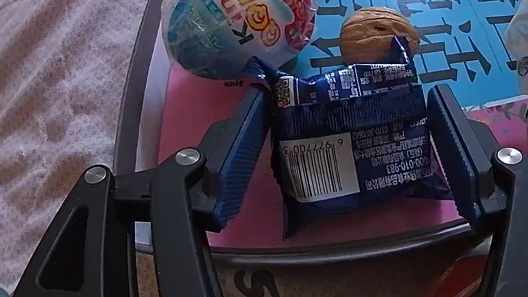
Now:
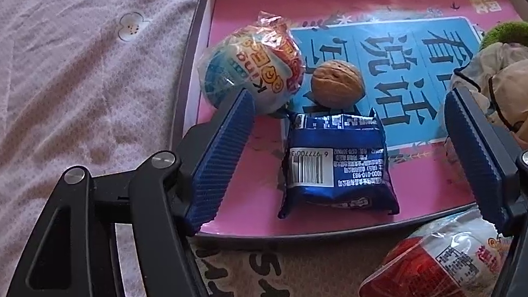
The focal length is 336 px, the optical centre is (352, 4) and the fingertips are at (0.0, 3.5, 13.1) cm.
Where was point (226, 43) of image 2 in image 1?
out of view
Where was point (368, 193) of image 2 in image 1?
[409, 189]
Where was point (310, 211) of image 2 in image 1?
[326, 220]
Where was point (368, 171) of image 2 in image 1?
[409, 158]
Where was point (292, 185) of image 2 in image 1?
[295, 200]
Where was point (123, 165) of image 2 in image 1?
[78, 143]
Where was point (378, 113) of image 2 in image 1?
[415, 66]
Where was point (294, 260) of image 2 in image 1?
[297, 280]
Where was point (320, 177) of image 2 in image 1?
[337, 182]
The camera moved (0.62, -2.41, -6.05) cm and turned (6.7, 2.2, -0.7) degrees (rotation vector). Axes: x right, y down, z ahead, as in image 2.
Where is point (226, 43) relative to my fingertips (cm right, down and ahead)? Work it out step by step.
Same point in image 1: out of view, so can't triangulate
Depth ≈ 19.0 cm
Right of the camera ≈ -7.6 cm
Down from the camera ≈ 2.4 cm
From the fingertips = (right, down, depth) - fingertips = (-7.6, 2.4, 19.0) - (0.0, 3.5, 13.1) = (-7.6, -1.1, 5.9) cm
Between the fingers? no
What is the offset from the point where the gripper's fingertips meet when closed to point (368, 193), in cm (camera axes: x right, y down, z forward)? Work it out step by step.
Same point in image 1: (409, 189)
Lens distortion: too large to triangulate
Depth ≈ 15.5 cm
Right of the camera ≈ 0.8 cm
Down from the camera ≈ 9.8 cm
From the fingertips = (right, down, depth) - fingertips = (0.8, 9.8, 15.5) - (0.0, 3.5, 13.1) = (0.8, 6.3, 2.4) cm
Between the fingers? no
